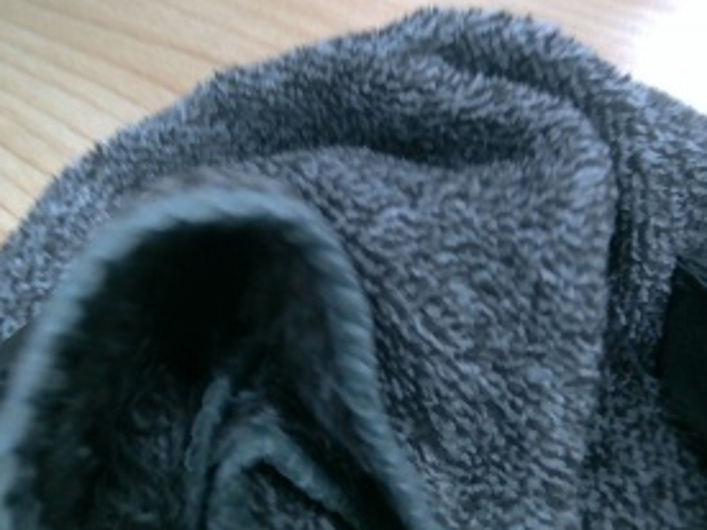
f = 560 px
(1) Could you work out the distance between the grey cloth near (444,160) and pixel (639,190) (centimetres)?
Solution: Approx. 3.2 cm.
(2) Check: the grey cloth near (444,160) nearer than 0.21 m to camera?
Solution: Yes.
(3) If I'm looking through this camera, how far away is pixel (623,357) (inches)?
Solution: Approx. 3.5 in.
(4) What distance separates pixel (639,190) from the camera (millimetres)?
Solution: Approx. 88 mm.
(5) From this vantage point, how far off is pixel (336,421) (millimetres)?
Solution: Approx. 77 mm.
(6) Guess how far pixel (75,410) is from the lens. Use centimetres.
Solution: Approx. 6.3 cm.
